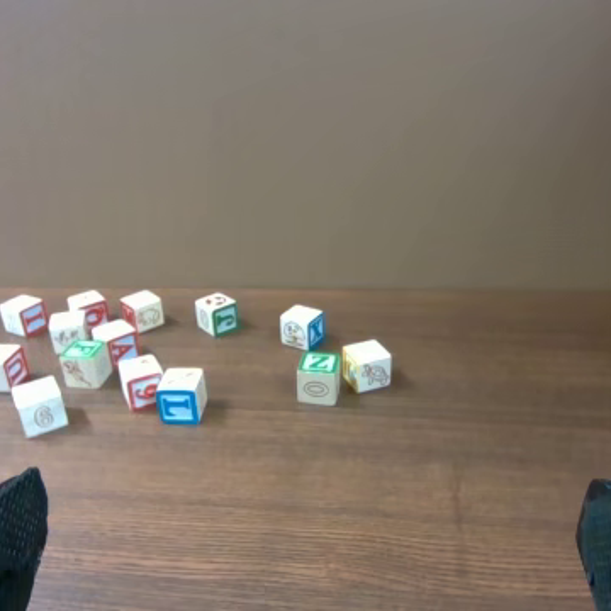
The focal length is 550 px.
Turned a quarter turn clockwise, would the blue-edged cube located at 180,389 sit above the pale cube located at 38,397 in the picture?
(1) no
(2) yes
1
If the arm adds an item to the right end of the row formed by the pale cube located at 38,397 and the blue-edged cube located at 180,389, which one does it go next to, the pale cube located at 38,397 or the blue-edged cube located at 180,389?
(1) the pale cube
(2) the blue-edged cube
2
